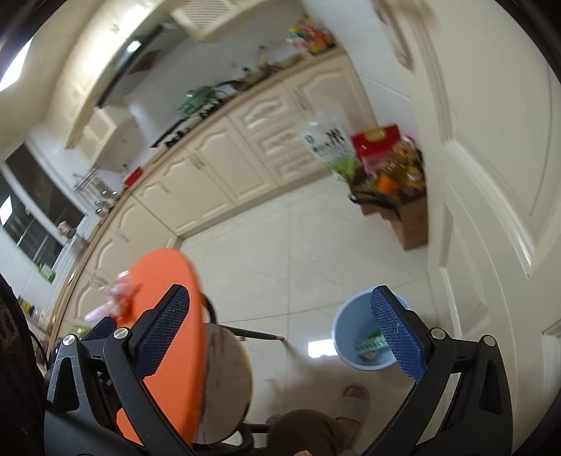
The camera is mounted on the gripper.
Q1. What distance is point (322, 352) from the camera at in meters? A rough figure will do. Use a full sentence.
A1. The distance between the camera and point (322, 352) comes out to 0.8 meters.

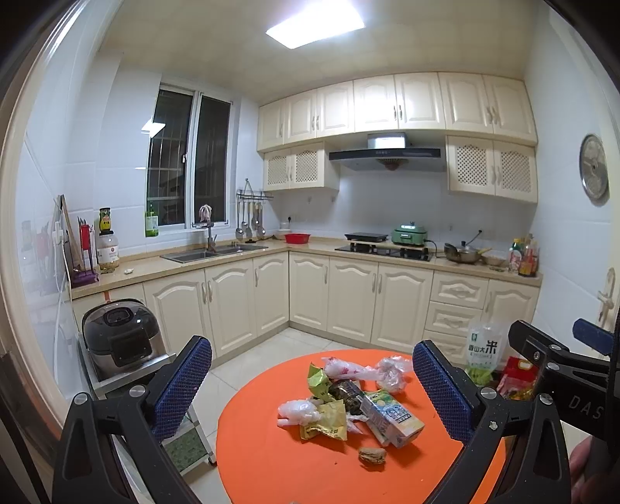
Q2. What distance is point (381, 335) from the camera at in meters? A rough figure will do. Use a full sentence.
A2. The distance between the camera and point (381, 335) comes out to 2.0 meters.

